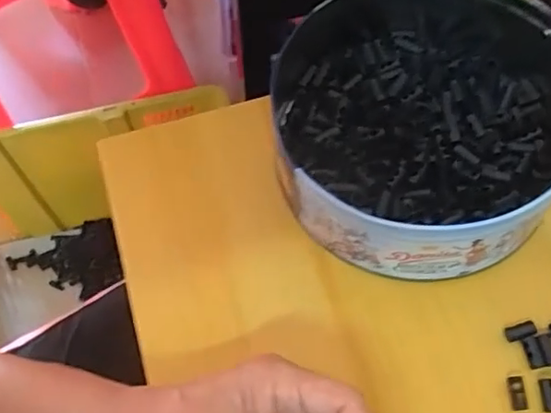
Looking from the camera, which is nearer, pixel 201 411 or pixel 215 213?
pixel 201 411

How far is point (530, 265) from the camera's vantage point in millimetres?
358

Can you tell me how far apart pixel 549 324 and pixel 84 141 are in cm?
63.7

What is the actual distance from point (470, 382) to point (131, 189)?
25.3cm

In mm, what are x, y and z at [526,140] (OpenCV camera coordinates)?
(166, -44, 377)

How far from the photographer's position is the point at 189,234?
0.394 meters

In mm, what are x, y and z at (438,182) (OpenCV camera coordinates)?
(102, -15, 360)

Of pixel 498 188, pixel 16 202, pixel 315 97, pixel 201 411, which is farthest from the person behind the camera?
pixel 16 202

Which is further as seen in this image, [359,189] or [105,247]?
[105,247]

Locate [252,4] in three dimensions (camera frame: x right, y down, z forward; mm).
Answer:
(-36, -319, 912)

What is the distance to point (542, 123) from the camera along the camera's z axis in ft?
1.255

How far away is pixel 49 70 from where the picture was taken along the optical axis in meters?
1.087

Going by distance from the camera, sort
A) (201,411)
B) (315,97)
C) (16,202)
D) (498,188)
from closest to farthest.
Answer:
(201,411), (498,188), (315,97), (16,202)

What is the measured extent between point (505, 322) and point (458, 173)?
0.310 ft

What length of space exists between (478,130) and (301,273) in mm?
149

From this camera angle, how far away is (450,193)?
359 mm

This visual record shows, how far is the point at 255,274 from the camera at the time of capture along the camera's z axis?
0.372 m

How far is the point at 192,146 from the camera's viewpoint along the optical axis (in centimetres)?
41.2

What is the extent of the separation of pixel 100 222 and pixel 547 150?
0.745m

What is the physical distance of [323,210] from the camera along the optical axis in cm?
32.7

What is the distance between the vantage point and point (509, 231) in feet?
1.040

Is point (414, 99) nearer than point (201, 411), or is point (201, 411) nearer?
point (201, 411)

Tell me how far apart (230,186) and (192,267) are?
0.060 metres
